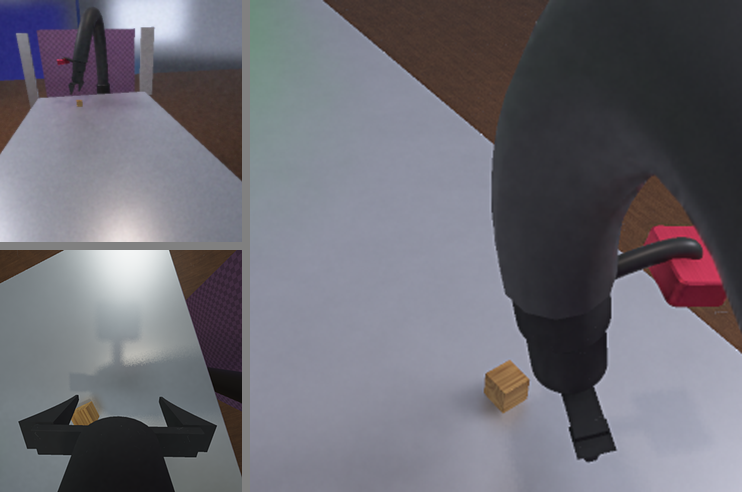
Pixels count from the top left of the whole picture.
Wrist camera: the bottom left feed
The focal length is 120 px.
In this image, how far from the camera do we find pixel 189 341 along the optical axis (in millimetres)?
177

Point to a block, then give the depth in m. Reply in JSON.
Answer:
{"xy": [85, 414], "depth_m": 0.173}

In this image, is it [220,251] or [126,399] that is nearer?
[126,399]

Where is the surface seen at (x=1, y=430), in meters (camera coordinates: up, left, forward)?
(-0.105, 0.209, 0.218)

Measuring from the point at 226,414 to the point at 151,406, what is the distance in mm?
997

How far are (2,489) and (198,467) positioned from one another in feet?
1.167

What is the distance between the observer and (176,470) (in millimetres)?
203

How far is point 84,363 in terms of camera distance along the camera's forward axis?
192 mm

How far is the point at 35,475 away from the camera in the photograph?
0.735 ft

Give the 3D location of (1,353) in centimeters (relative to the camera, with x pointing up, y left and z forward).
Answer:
(2.9, 19.2, 19.9)

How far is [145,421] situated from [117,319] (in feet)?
0.530

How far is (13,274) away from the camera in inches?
33.57

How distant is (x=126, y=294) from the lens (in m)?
0.175

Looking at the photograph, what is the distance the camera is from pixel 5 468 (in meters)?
0.227

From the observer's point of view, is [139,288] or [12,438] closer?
[139,288]

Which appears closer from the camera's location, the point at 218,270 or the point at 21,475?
the point at 21,475

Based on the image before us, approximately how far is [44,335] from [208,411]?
10.79 inches

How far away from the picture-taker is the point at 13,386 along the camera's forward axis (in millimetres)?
205
